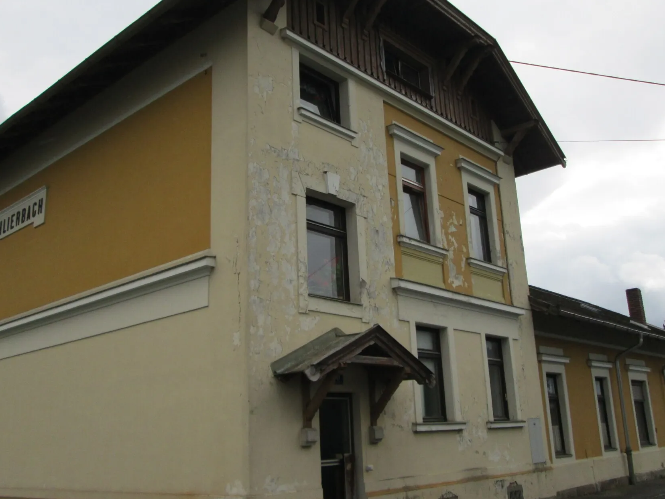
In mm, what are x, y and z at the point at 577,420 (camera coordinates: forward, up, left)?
(14882, -3631, -5210)

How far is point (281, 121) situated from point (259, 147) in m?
0.70

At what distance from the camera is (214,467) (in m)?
8.26

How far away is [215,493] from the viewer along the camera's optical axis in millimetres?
8160

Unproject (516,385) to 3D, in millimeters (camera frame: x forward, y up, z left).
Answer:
(12886, -2510, -3382)

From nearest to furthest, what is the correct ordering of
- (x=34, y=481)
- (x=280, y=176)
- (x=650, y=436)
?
(x=280, y=176), (x=34, y=481), (x=650, y=436)

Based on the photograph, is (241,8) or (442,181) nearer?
(241,8)

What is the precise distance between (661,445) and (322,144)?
13.7 metres

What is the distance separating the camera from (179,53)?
10613 millimetres

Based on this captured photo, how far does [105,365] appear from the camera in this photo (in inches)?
407

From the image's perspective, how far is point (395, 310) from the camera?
10.7m

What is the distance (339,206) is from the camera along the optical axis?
10478 mm

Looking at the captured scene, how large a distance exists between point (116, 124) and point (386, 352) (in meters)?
5.94

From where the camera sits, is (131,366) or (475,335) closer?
(131,366)

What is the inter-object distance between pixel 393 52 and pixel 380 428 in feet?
22.2

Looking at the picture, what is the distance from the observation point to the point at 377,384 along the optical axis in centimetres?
984

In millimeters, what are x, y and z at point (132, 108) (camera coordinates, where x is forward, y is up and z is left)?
(11218, 2254, 3206)

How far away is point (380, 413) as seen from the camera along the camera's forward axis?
9669 millimetres

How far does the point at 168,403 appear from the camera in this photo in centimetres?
916

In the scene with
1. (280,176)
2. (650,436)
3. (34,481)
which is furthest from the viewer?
(650,436)

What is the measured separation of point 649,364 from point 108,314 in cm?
1510

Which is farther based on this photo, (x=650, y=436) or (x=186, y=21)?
(x=650, y=436)

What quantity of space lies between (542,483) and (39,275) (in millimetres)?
9879
